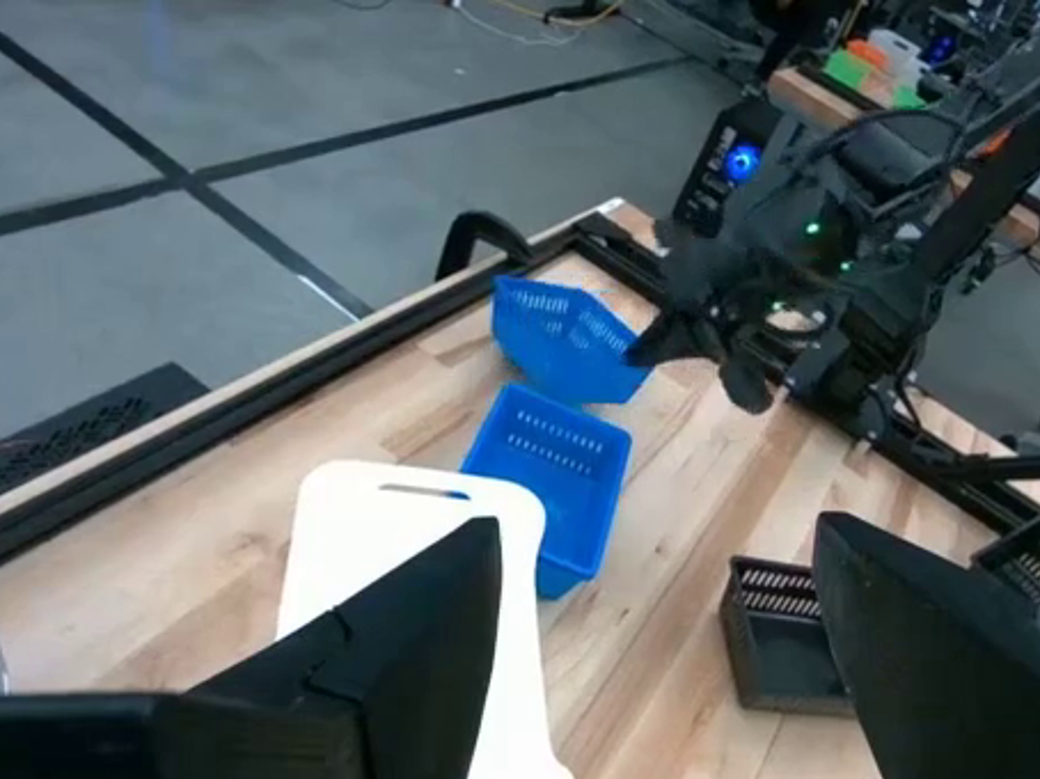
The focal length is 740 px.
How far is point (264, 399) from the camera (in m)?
0.574
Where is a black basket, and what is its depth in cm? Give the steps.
Pixel: (782, 663)
Edges: (763, 563), (796, 710)
Apparent size = √((796 − 763)² + (710 − 563)²) = 151 px
Real size ≈ 11.1 cm
Distance = focal length × real size / apparent size = 740 × 11.1 / 151 = 54.4 cm
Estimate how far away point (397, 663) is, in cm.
6.5
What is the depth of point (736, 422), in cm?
79.2
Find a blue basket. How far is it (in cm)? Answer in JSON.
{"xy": [548, 447], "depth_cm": 63.6}
